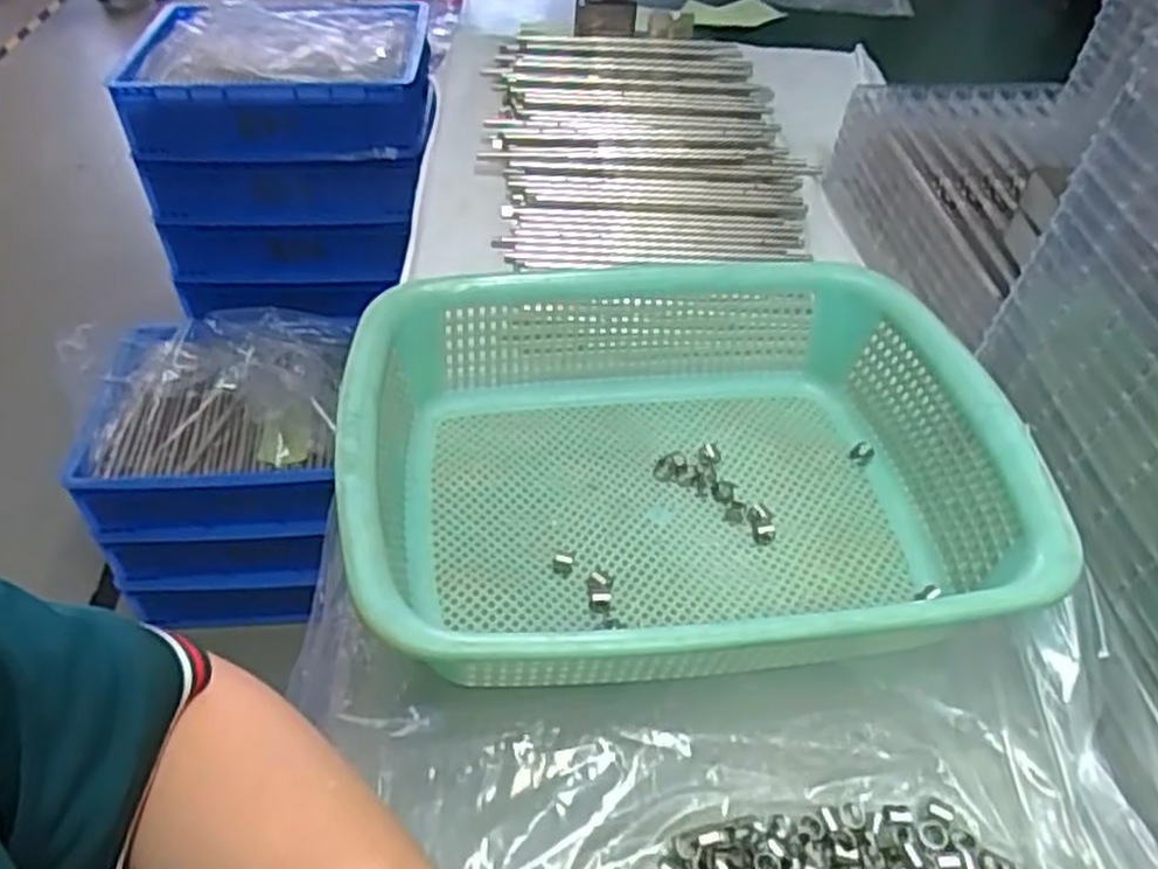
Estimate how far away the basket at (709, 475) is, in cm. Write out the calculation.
Opposite edges: (333, 517), (1052, 475)
True span: about 34.4 cm
Span in pixels = sqrt((1052 - 333)^2 + (517 - 475)^2) = 720 px
Focal length: about 880 px
Distance = focal length * true span / span in pixels = 880 * 34.4 / 720 = 42.0 cm
